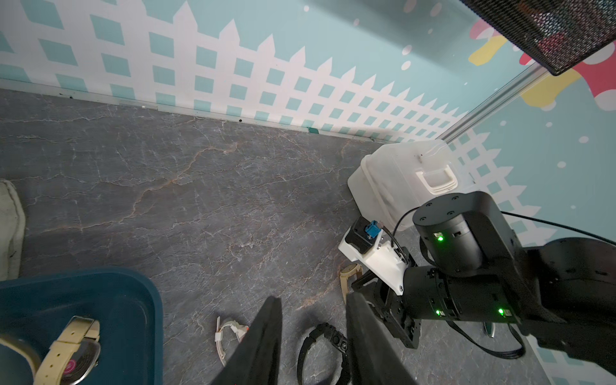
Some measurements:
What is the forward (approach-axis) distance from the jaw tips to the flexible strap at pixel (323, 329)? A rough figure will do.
roughly 5 in

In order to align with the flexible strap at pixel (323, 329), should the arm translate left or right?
right

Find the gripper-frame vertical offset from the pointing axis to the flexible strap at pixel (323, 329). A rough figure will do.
down 8 in

